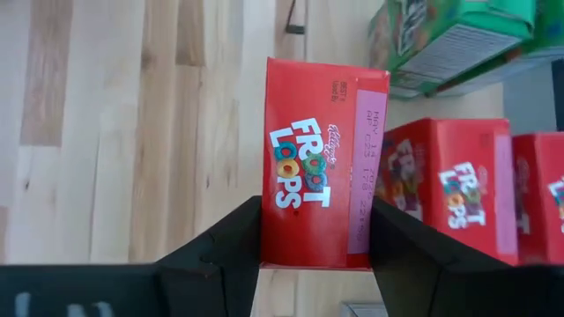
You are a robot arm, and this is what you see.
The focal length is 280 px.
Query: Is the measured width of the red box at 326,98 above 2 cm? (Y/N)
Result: Y
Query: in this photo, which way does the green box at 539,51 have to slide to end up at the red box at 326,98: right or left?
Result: left
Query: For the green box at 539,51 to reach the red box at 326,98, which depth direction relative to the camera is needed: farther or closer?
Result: closer
